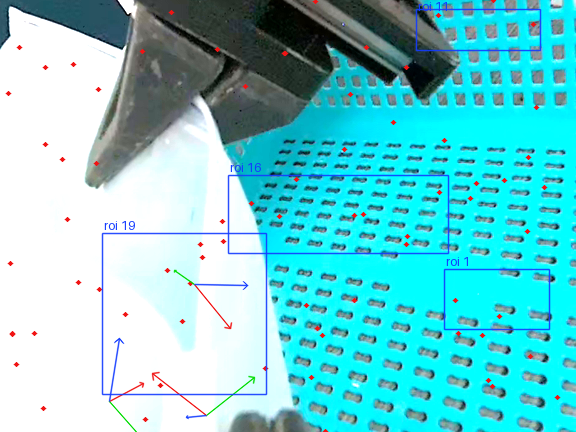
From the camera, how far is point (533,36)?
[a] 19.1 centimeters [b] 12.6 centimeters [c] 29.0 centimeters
[c] 29.0 centimeters
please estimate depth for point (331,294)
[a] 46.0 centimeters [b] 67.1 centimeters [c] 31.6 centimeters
[c] 31.6 centimeters
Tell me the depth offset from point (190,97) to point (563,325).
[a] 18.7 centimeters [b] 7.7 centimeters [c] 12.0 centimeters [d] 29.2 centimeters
[c] 12.0 centimeters
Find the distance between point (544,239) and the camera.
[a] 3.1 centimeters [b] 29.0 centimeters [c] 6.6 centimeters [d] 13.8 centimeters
[b] 29.0 centimeters
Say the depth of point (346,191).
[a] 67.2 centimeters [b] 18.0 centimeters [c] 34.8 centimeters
[c] 34.8 centimeters
